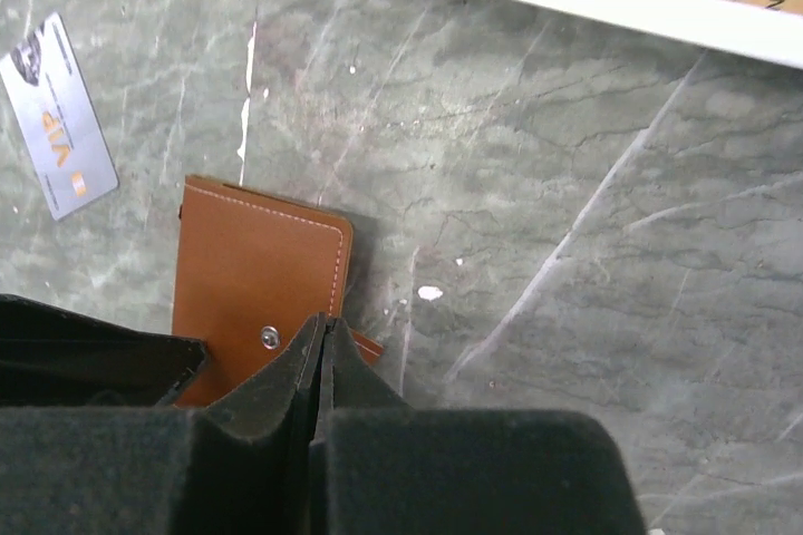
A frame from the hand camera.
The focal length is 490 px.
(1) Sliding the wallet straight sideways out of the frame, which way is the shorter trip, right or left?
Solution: Left.
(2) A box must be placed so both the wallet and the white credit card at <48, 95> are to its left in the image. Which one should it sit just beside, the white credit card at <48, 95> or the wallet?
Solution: The wallet.
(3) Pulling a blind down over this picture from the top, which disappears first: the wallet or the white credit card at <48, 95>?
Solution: The white credit card.
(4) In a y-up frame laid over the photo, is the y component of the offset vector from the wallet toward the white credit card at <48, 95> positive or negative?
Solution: Positive.
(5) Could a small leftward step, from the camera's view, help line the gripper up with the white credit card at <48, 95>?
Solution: Yes.
